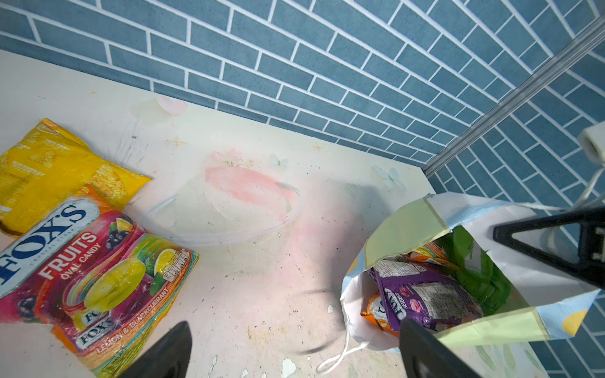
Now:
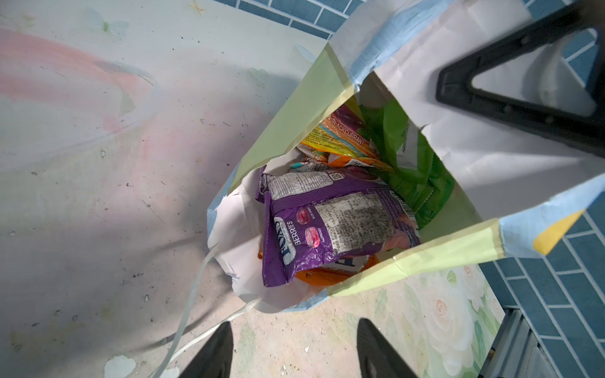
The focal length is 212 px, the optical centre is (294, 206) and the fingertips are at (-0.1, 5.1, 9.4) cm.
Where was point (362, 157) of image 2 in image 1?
[437, 258]
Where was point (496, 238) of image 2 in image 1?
[539, 322]
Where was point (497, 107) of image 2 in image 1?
[526, 250]
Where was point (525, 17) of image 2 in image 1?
[533, 214]
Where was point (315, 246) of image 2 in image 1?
[417, 311]
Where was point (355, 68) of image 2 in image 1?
[449, 221]
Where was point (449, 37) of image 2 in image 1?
[497, 215]
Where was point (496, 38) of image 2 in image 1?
[521, 219]
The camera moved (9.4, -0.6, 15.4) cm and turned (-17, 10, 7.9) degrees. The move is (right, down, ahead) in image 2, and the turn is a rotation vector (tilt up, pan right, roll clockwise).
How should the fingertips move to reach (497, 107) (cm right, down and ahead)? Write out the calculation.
In image 1: (526, 250)
Lens distortion: small, but non-square pixels can throw off triangulation
Estimated depth ≈ 10.7 cm
Right of the camera ≈ 10.2 cm
Down from the camera ≈ -4.7 cm
Offset = (right, down, depth) − fingertips = (10.2, -4.7, 10.7) − (-0.1, 5.1, 9.4) = (10.3, -9.8, 1.3) cm
Is that point where the fingertips would close? no
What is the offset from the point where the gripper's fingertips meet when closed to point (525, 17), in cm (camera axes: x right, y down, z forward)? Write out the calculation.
In image 1: (533, 214)
Lens distortion: small, but non-square pixels can throw off triangulation
Estimated depth ≈ 9.4 cm
Right of the camera ≈ 10.2 cm
Down from the camera ≈ -7.8 cm
Offset = (right, down, depth) − fingertips = (10.2, -7.8, 9.4) − (-0.1, 5.1, 9.4) = (10.3, -12.9, 0.0) cm
Is that point where the fingertips would close? no
